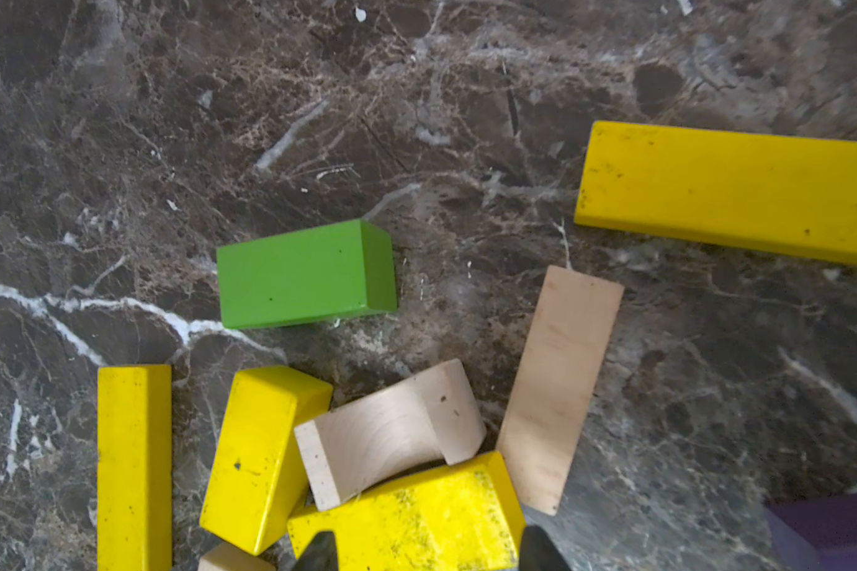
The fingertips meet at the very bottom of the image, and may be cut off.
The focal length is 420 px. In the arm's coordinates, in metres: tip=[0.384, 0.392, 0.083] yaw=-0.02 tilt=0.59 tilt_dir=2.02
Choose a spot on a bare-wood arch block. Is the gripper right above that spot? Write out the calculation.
Bare-wood arch block: at (390, 433)
Where the gripper would land: (466, 490)
Offset right in the image ≈ -0.031 m
Offset up in the image ≈ 0.011 m
Image right, in the arm's axes = (cos(yaw), sin(yaw)) = (cos(-0.02), sin(-0.02)) = (1.000, -0.020)
Image up, in the arm's axes = (-sin(yaw), cos(yaw)) = (0.020, 1.000)
Move = offset right · image right + offset up · image up = -0.031 · (1.000, -0.020) + 0.011 · (0.020, 1.000) = (-0.031, 0.012) m
New position = tip + move = (0.384, 0.392) + (-0.031, 0.012) = (0.353, 0.404) m
Distance to move = √((-0.031)² + 0.012²) = 0.033 m
Lined up (within 0.02 m)? 0.033 ≥ 0.02, so no
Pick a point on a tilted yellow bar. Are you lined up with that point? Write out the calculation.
Tilted yellow bar: at (408, 525)
Where the gripper would land: (466, 490)
Offset right in the image ≈ -0.021 m
Offset up in the image ≈ -0.014 m
Image right, in the arm's axes = (cos(yaw), sin(yaw)) = (cos(-0.02), sin(-0.02)) = (1.000, -0.020)
Image up, in the arm's axes = (-sin(yaw), cos(yaw)) = (0.020, 1.000)
Move = offset right · image right + offset up · image up = -0.021 · (1.000, -0.020) + (-0.014) · (0.020, 1.000) = (-0.021, -0.014) m
New position = tip + move = (0.384, 0.392) + (-0.021, -0.014) = (0.363, 0.378) m
Distance to move = √((-0.021)² + (-0.014)²) = 0.025 m
Lined up (within 0.02 m)? 0.025 ≥ 0.02, so no
